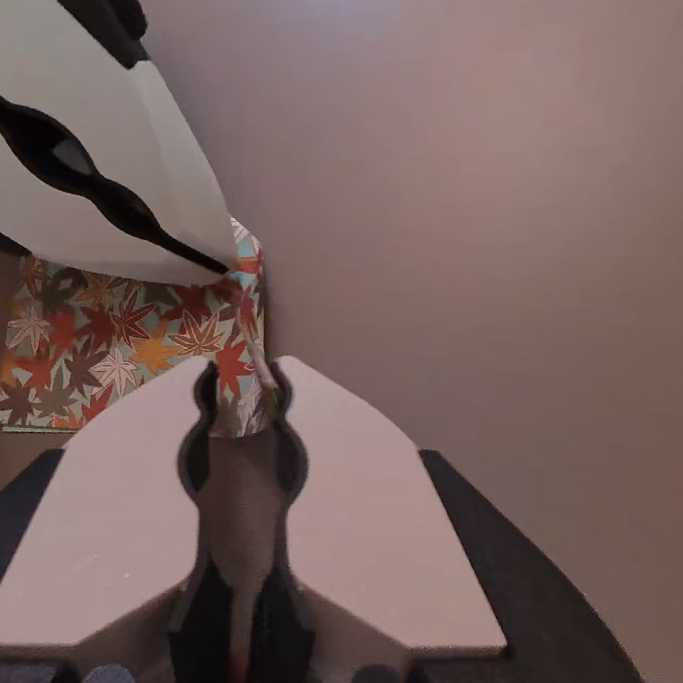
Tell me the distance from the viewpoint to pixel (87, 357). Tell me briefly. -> From the viewpoint of this photo, pixel (87, 357) is 16.5 cm away.
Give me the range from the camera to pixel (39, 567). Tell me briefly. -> Seen from the camera, pixel (39, 567) lies at a depth of 6.3 cm.
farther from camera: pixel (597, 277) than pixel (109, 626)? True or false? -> true
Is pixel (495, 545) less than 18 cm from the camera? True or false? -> true
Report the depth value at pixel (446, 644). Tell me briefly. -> The depth of pixel (446, 644) is 6.4 cm.
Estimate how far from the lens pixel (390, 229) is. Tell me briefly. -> The distance between the lens and pixel (390, 229) is 15.7 cm.
